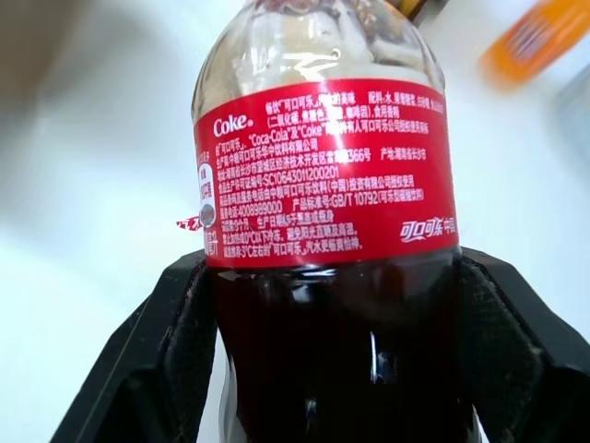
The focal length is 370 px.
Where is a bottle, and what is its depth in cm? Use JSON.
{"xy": [333, 249], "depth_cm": 6.4}
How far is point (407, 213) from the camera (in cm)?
6.8
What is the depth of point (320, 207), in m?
0.07
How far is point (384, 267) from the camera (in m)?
0.07
